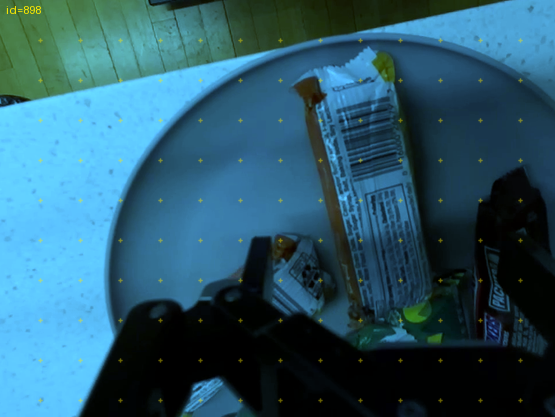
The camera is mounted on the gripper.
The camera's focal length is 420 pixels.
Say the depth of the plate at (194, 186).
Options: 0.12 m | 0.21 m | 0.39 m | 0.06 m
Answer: 0.21 m
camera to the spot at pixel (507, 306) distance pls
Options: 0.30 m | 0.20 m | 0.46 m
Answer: 0.20 m
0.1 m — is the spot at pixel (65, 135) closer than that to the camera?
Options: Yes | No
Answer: No
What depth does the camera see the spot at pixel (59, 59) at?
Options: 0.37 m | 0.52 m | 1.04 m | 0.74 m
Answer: 1.04 m
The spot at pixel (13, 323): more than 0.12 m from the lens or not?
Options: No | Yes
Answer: Yes
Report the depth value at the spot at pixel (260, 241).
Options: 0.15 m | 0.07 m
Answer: 0.15 m
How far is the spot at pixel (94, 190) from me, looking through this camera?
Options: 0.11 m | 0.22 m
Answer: 0.22 m
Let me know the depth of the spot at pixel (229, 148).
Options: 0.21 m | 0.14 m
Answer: 0.21 m
